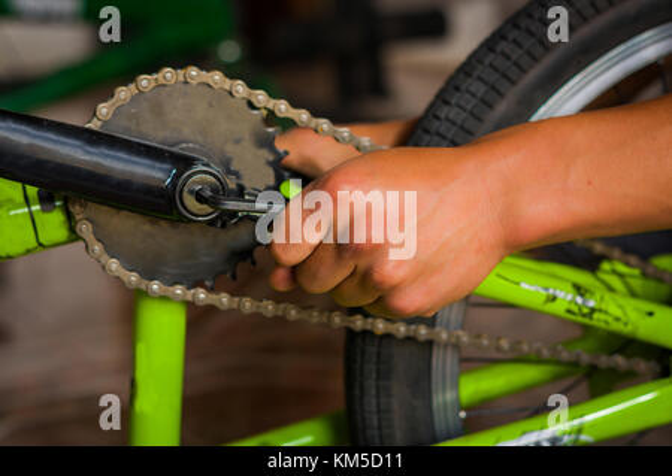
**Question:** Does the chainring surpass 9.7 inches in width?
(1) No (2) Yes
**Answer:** (1)

